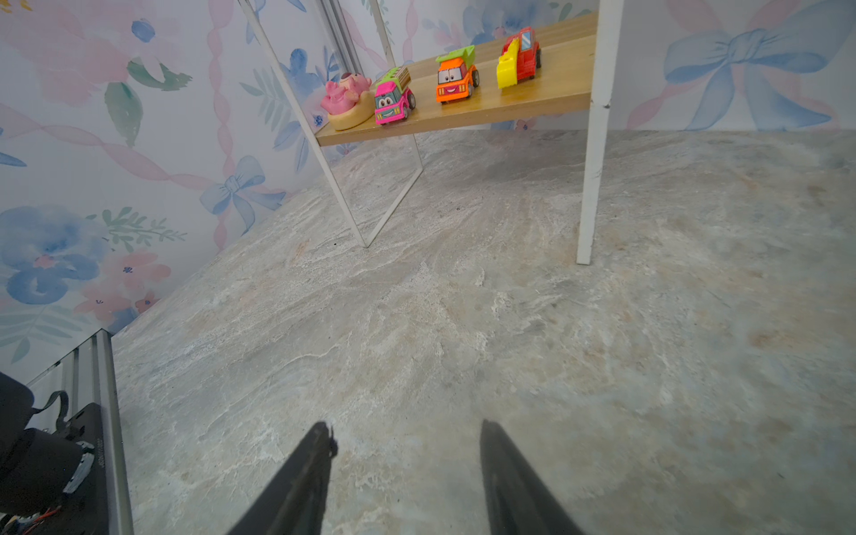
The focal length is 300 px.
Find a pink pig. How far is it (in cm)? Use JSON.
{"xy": [343, 93], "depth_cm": 31.1}
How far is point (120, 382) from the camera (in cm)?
42.8
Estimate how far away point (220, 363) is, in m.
0.39
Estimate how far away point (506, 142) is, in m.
0.53
